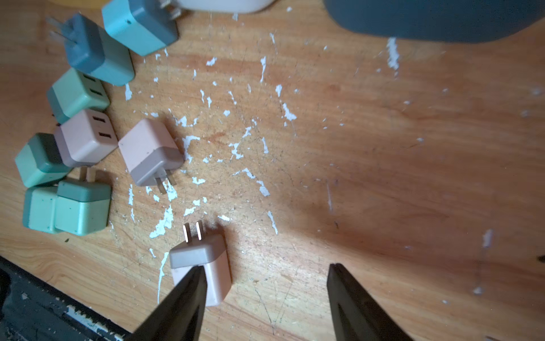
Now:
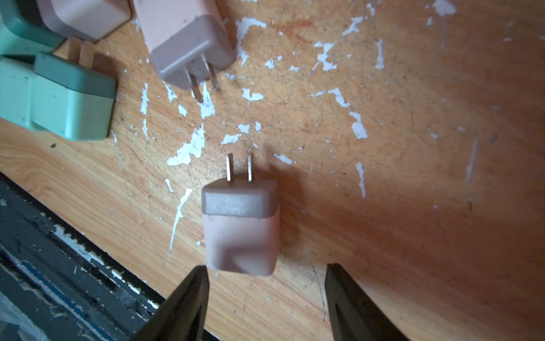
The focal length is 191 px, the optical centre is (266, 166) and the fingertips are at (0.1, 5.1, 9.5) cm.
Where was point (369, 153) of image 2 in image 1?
[273, 204]
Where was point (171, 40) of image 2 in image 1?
[141, 164]
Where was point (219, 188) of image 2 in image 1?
[180, 248]
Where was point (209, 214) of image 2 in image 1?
[174, 268]
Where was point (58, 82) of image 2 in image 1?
[73, 199]
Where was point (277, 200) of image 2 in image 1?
[221, 248]
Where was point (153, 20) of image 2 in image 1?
[130, 154]
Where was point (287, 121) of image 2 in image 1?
[221, 193]
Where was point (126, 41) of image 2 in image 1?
[116, 159]
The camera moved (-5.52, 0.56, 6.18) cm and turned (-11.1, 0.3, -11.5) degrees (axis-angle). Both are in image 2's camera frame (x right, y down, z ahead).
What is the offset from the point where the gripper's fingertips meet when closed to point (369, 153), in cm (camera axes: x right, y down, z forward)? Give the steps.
Match in image 1: (273, 204)
Lens distortion: small
Without the rotation = (273, 204) rotated by (11.1, -0.3, 11.5) degrees = (268, 167)
Shift in x = 268 − 369 = -101 px
Pixels from centre = 268 − 266 = 2 px
Depth = (focal length × move right − pixels from centre × move ahead) ÷ shift = (191 × (-5.52) − 2 × 6.18) ÷ (-101) = (-1054.32 − 12.36) ÷ (-101) = -1066.68 ÷ (-101) = 10.6 cm
Right of the camera = (x − centre x) × depth ÷ focal length = (369 − 266) × 10.6 ÷ 191 = 5.7 cm
Down from the camera = (y − centre y) × depth ÷ focal length = (153 − 166) × 10.6 ÷ 191 = -0.7 cm
From the fingertips = (right, down, depth) − fingertips = (5.7, -0.7, 10.6) − (0.1, 5.1, 9.5) = (5.6, -5.8, 1.1) cm
Between the fingers? no
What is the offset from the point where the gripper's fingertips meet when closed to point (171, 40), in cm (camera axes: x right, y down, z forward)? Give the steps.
Match in image 1: (141, 164)
Lens distortion: small, but non-square pixels can throw off triangulation
Depth by eye ≈ 10.0 cm
Right of the camera ≈ -5.0 cm
Down from the camera ≈ -6.1 cm
From the fingertips = (right, down, depth) − fingertips = (-5.0, -6.1, 10.0) − (0.1, 5.1, 9.5) = (-5.1, -11.2, 0.5) cm
Between the fingers? no
